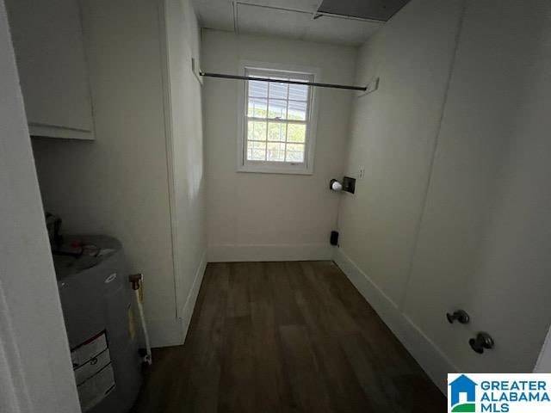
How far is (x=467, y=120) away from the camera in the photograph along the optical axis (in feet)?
4.18

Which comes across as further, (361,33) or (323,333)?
(361,33)

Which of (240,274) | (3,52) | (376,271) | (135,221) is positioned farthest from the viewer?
(240,274)

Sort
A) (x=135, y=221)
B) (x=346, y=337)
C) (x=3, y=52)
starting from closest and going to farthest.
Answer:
(x=3, y=52), (x=135, y=221), (x=346, y=337)

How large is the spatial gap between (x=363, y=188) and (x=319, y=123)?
895 mm

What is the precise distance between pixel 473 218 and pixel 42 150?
2279 millimetres

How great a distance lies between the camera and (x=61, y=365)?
42cm

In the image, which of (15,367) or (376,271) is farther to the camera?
(376,271)

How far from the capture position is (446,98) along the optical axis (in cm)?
141

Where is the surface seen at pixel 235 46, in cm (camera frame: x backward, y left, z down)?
(-231, 40, -161)

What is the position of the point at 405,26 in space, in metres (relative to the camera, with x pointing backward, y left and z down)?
(-1.78, -1.00, -1.39)

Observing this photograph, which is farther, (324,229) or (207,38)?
(324,229)

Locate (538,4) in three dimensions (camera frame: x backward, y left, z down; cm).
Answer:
(-99, -113, -87)

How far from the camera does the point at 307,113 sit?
2.62m

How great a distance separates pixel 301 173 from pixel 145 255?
5.99 feet

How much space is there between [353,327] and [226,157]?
6.68 ft

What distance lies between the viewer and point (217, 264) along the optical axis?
9.03ft

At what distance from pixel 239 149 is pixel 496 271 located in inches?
88.8

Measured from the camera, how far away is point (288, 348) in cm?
163

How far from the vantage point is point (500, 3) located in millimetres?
1130

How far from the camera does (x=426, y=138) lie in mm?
1557

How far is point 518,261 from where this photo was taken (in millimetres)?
1031

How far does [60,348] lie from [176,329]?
1333mm
